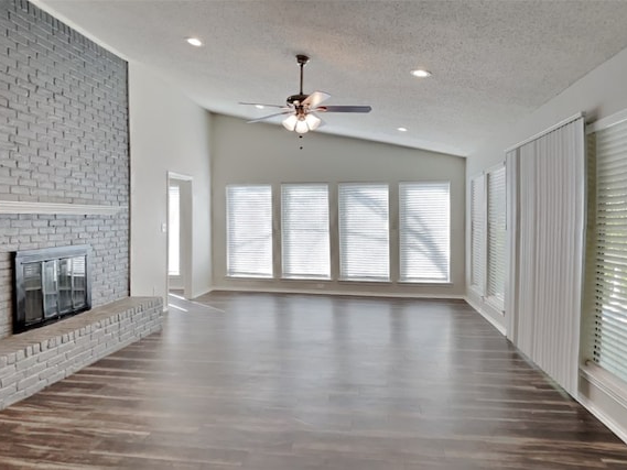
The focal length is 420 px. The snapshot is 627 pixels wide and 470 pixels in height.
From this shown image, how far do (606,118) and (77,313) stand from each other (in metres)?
5.33

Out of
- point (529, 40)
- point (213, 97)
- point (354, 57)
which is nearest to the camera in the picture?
point (529, 40)

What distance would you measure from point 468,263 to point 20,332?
253 inches

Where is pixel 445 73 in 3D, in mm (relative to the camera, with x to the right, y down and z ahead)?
(1148, -1405, 3646)

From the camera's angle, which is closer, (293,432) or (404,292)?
(293,432)

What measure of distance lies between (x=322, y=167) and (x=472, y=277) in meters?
3.35

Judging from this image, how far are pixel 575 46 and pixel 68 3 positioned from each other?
4.37 meters

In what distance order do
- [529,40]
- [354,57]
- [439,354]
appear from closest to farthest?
1. [529,40]
2. [354,57]
3. [439,354]

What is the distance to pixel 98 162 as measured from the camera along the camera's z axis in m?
5.17

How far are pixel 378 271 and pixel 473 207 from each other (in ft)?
6.72

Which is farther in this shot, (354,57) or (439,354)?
(439,354)

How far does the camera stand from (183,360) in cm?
438

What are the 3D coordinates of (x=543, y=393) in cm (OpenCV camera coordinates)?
(192, 132, 348)

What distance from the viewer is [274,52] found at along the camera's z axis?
4.04m

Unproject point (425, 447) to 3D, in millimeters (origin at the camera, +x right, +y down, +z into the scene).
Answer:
(717, 1356, 2684)

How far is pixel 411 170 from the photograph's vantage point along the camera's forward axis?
7.70 metres

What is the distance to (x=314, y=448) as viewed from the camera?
2.68 meters

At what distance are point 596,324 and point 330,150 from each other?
559 centimetres

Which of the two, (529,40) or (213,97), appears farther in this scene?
(213,97)

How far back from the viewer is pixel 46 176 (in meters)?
4.36

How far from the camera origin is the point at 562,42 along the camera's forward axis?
2.70 metres

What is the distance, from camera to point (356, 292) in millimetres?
8001

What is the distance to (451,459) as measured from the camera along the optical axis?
255 cm
